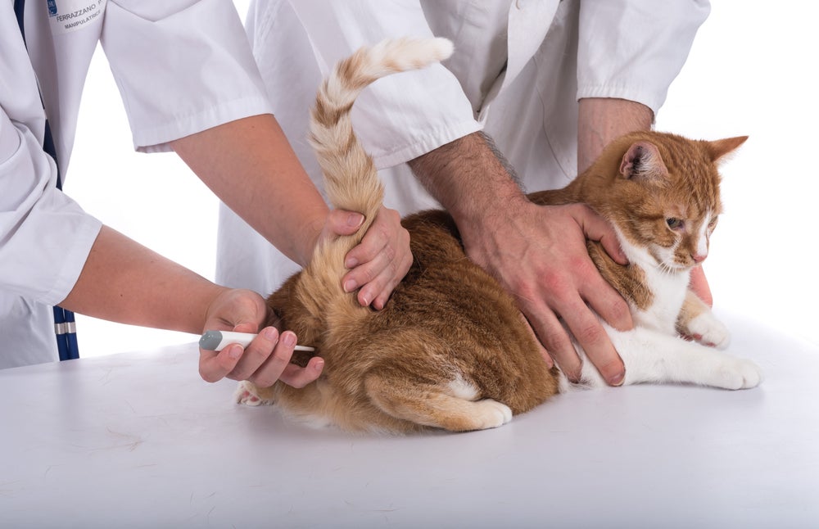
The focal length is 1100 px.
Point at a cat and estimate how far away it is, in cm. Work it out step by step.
Position in the image: (469, 313)
Opposite edges: (277, 317), (707, 251)
Size in the image = √((707 - 277)² + (317 - 251)²) = 435 px
True size ≈ 40.0 cm
Depth = focal length · true size / size in the image = 1100 · 40.0 / 435 = 101.1 cm
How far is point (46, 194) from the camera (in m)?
1.070
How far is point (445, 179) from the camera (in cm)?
112.8
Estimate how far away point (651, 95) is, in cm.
124.2
